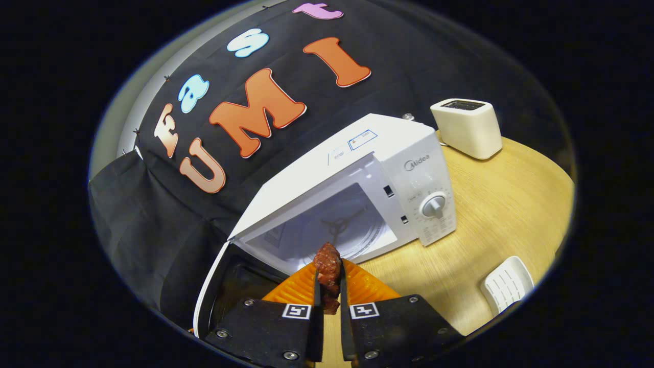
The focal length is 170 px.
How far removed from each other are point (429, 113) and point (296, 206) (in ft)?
2.166

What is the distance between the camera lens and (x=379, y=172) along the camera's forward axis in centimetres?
19.1

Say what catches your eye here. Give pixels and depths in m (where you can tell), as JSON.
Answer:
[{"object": "food", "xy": [327, 271], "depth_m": 0.107}, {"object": "open microwave", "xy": [357, 205]}]

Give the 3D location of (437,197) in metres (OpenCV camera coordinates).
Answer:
(0.150, 0.014, 0.186)

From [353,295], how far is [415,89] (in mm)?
714

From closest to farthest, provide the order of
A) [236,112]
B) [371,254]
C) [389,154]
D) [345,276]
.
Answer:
[345,276] → [389,154] → [371,254] → [236,112]

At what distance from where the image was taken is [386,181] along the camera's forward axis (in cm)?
19.6

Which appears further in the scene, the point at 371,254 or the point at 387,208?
the point at 371,254

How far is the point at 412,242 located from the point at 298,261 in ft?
0.882

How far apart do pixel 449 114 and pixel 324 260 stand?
470 millimetres

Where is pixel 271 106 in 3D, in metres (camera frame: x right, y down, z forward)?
(-0.206, -0.335, 0.490)

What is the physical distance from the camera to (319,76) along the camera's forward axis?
17.37 inches

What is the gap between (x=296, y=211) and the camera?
0.220 m

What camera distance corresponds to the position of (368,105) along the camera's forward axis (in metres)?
0.504

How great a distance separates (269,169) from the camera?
62.0 cm

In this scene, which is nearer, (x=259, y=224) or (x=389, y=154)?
(x=389, y=154)

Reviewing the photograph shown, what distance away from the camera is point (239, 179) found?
2.051 ft

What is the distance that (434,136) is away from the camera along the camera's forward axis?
0.147 m
